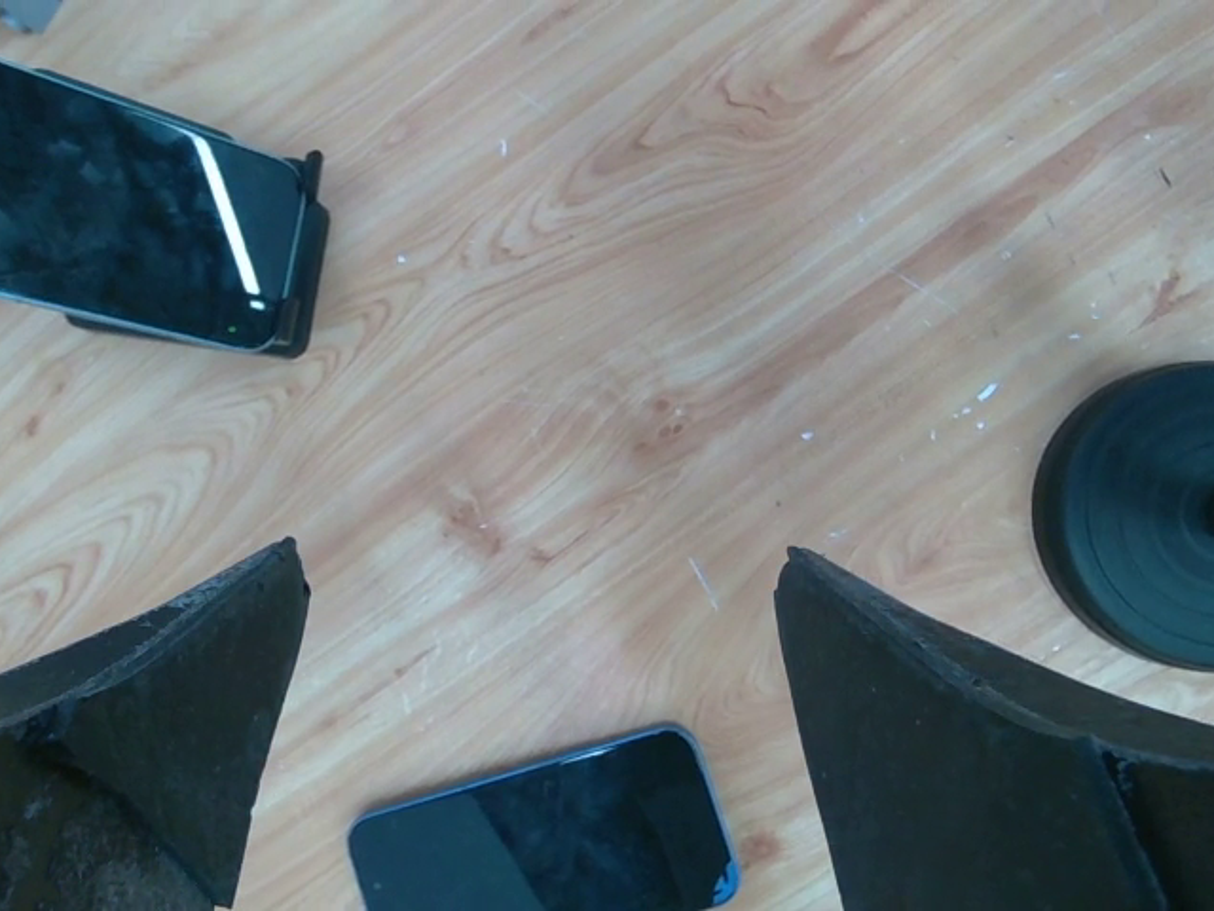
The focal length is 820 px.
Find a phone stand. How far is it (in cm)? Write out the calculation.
Pixel: (1188, 464)
Opposite edges: (1185, 365), (1185, 667)
Apparent size = 667 − 365 = 302 px
True size ≈ 10.8 cm
Distance from the camera = focal length × true size ÷ apparent size = 820 × 10.8 ÷ 302 = 29.3 cm
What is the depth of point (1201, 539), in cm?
28.8
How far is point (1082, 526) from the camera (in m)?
0.295
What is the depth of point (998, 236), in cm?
31.9
